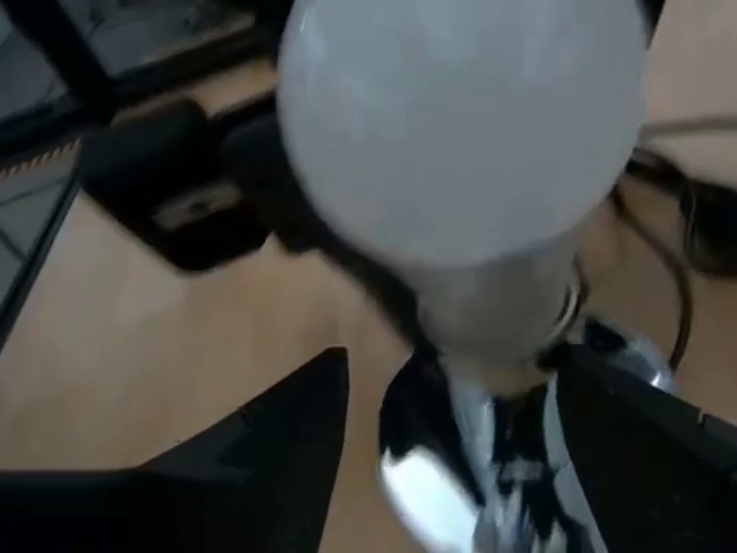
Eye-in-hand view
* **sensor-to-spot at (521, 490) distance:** 149 mm
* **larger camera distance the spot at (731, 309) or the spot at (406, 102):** the spot at (731, 309)
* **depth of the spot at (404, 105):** 72 mm
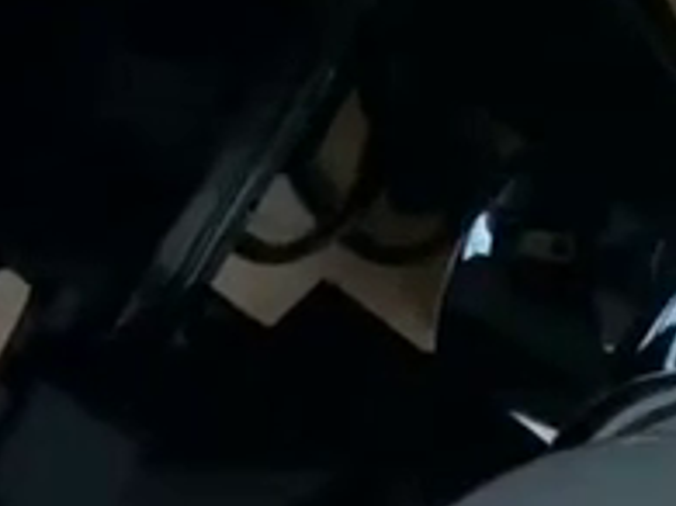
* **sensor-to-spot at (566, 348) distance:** 159 mm
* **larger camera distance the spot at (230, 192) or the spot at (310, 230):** the spot at (310, 230)
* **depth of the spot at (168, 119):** 117 mm
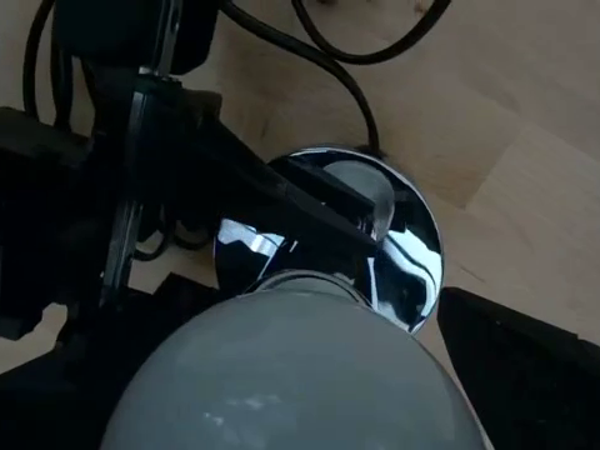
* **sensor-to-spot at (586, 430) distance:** 63 mm
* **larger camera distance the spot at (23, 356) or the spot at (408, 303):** the spot at (23, 356)
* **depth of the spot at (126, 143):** 105 mm
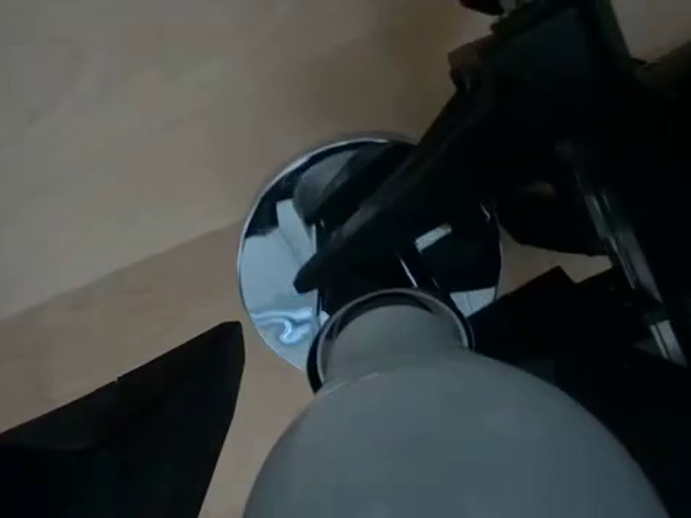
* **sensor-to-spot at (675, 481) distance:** 69 mm
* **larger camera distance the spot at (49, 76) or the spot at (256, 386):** the spot at (256, 386)
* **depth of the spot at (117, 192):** 175 mm
